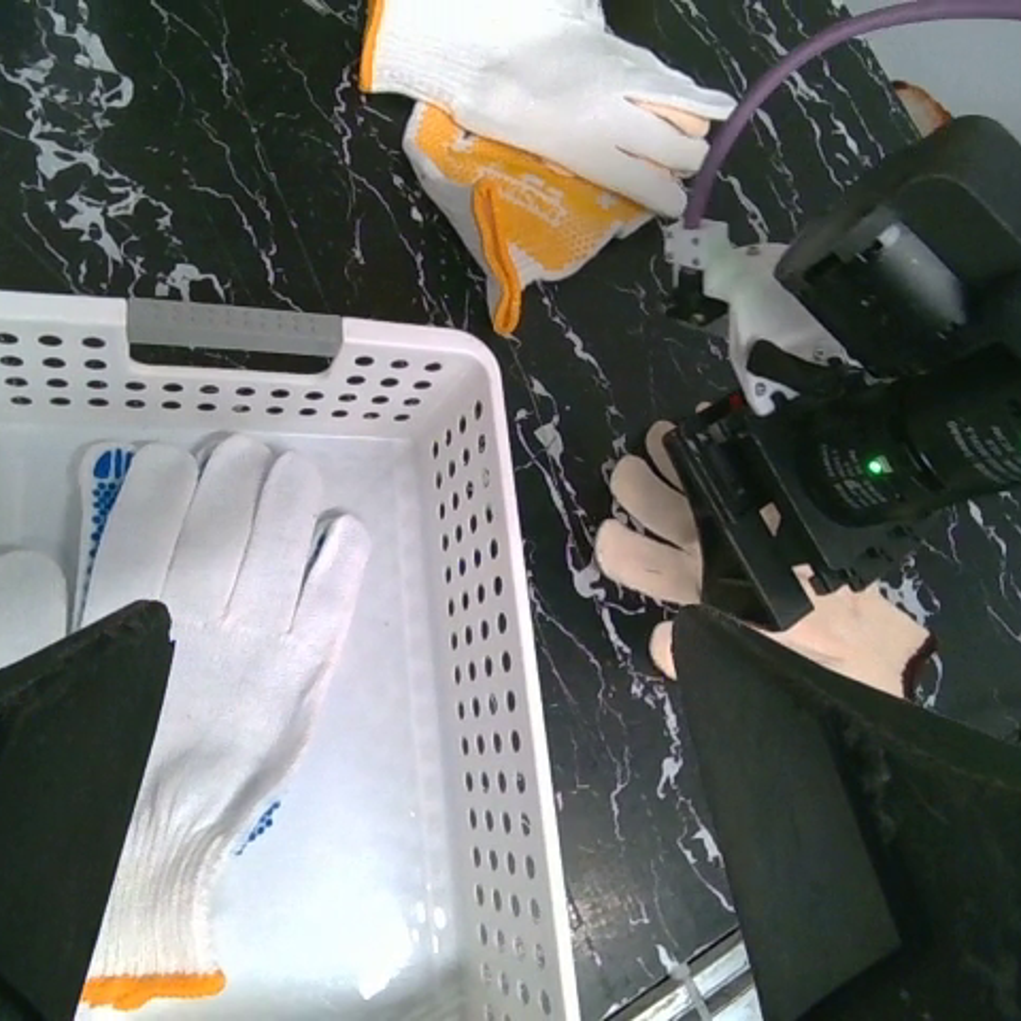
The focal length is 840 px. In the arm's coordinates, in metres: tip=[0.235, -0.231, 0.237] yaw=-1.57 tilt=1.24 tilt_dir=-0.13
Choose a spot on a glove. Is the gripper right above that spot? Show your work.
Glove: pixel (532, 75)
Where the gripper would land: (242, 728)
Offset right in the image ≈ 0.132 m
Offset up in the image ≈ 0.369 m
Image right, in the arm's axes = (cos(yaw), sin(yaw)) = (cos(-1.57), sin(-1.57)) = (0.001, -1.000)
Image up, in the arm's axes = (-sin(yaw), cos(yaw)) = (1.000, 0.001)
Move = offset right * image right + offset up * image up = 0.132 * (0.001, -1.000) + 0.369 * (1.000, 0.001) = (0.369, -0.132) m
Target = tip + move = (0.235, -0.231) + (0.369, -0.132) = (0.604, -0.363) m
Distance to move = sqrt(0.369^2 + (-0.132)^2) = 0.392 m
Lined up (within 0.02 m)? 0.392 >= 0.02, so no
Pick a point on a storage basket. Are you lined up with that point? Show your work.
Storage basket: pixel (400, 883)
Where the gripper would land: (242, 728)
Offset right in the image ≈ 0.073 m
Offset up in the image ≈ -0.060 m
Image right, in the arm's axes = (cos(yaw), sin(yaw)) = (cos(-1.57), sin(-1.57)) = (0.001, -1.000)
Image up, in the arm's axes = (-sin(yaw), cos(yaw)) = (1.000, 0.001)
Move = offset right * image right + offset up * image up = 0.073 * (0.001, -1.000) + (-0.060) * (1.000, 0.001) = (-0.060, -0.073) m
Target = tip + move = (0.235, -0.231) + (-0.060, -0.073) = (0.175, -0.304) m
Distance to move = sqrt((-0.060)^2 + (-0.073)^2) = 0.094 m
Lined up (within 0.02 m)? 0.094 >= 0.02, so no
